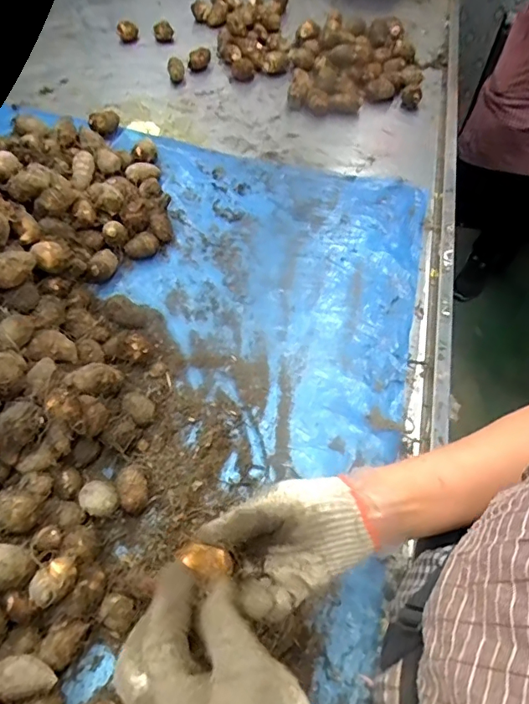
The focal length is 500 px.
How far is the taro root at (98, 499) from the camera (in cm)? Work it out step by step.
Endpoints: (77, 498), (118, 498)
Physical size: about 4.3 cm
Size in pixels = 118 - 77 = 41 px
Depth = focal length * physical size / size in pixels = 500 * 4.3 / 41 = 52.4 cm
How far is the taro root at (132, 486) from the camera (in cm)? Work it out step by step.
Endpoints: (127, 465), (139, 513)
Physical size: about 5.4 cm
Size in pixels = sqrt((139 - 127)^2 + (513 - 465)^2) = 49 px
Depth = focal length * physical size / size in pixels = 500 * 5.4 / 49 = 55.1 cm
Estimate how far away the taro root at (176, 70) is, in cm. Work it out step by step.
Endpoints: (176, 56), (176, 85)
Physical size: about 5.6 cm
Size in pixels = 85 - 56 = 29 px
Depth = focal length * physical size / size in pixels = 500 * 5.6 / 29 = 96.6 cm
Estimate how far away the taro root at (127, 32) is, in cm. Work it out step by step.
Endpoints: (127, 20), (127, 44)
Physical size: about 5.0 cm
Size in pixels = 44 - 20 = 24 px
Depth = focal length * physical size / size in pixels = 500 * 5.0 / 24 = 104.2 cm
